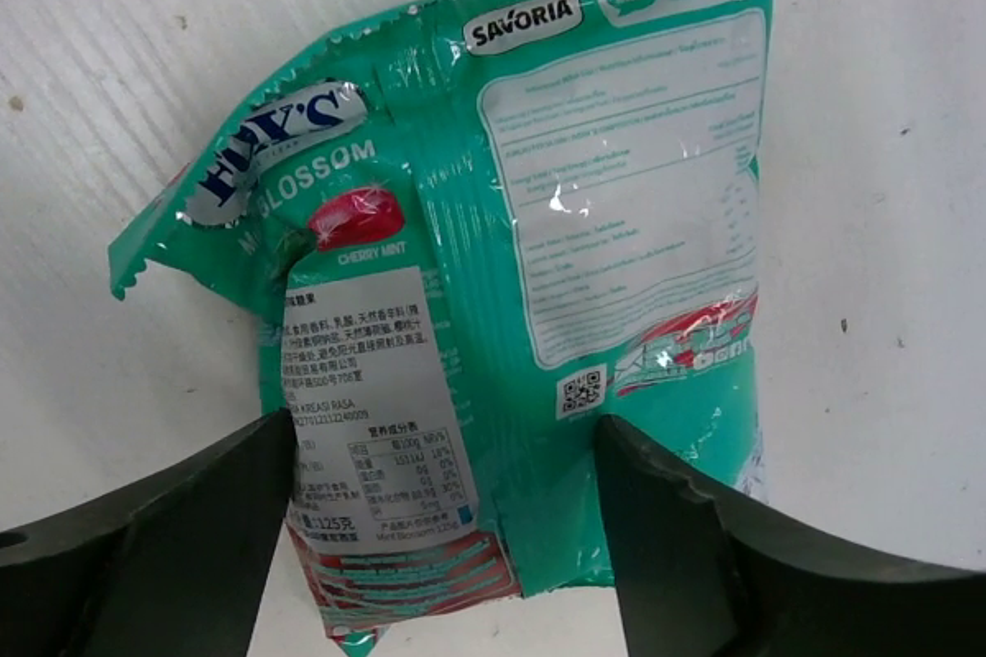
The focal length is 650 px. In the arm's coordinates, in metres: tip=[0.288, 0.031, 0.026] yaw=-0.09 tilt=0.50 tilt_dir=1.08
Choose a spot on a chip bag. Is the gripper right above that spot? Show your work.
Chip bag: pixel (479, 211)
Where the gripper would land: (443, 427)
Offset right in the picture ≈ 0.003 m
Offset up in the picture ≈ 0.054 m
Picture right, in the arm's axes = (cos(yaw), sin(yaw)) = (cos(-0.09), sin(-0.09)) = (0.996, -0.090)
Picture up, in the arm's axes = (-sin(yaw), cos(yaw)) = (0.090, 0.996)
Move = offset right × picture right + offset up × picture up = 0.003 × (0.996, -0.090) + 0.054 × (0.090, 0.996) = (0.008, 0.054) m
Target = tip + move = (0.288, 0.031) + (0.008, 0.054) = (0.296, 0.085) m
Length of the move = √(0.008² + 0.054²) = 0.055 m
Lined up (within 0.02 m)? 0.055 ≥ 0.02, so no
